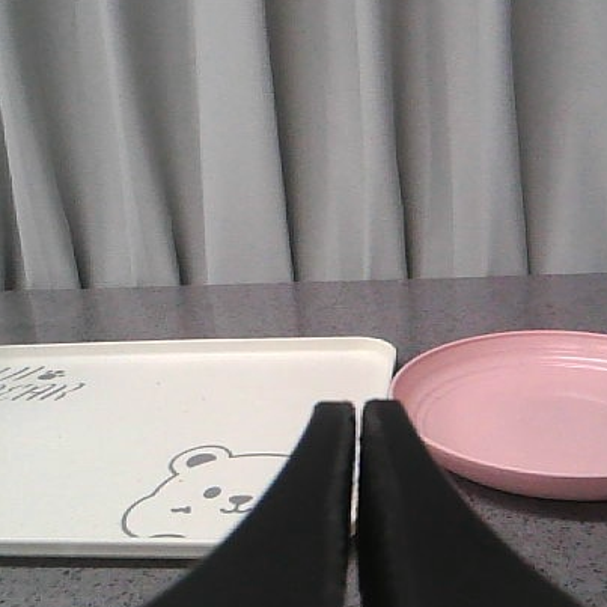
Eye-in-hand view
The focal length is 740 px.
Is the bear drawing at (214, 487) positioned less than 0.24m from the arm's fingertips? no
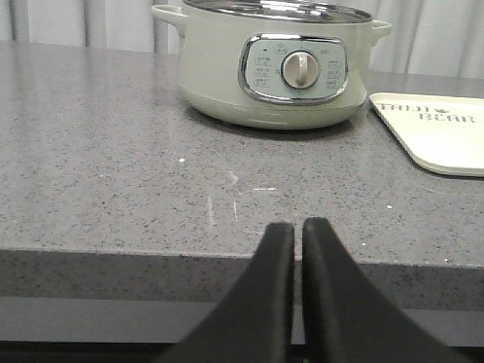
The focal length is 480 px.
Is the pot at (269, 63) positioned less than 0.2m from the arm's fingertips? no
